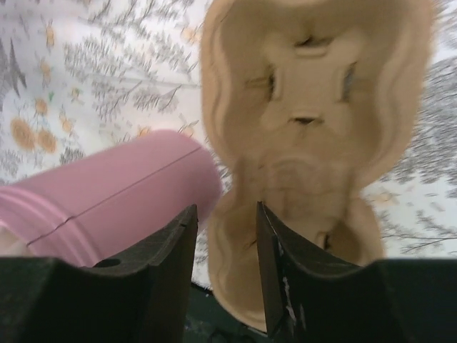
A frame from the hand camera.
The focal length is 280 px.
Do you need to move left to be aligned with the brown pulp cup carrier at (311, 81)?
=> no
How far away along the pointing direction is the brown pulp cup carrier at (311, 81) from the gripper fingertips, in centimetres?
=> 6.8
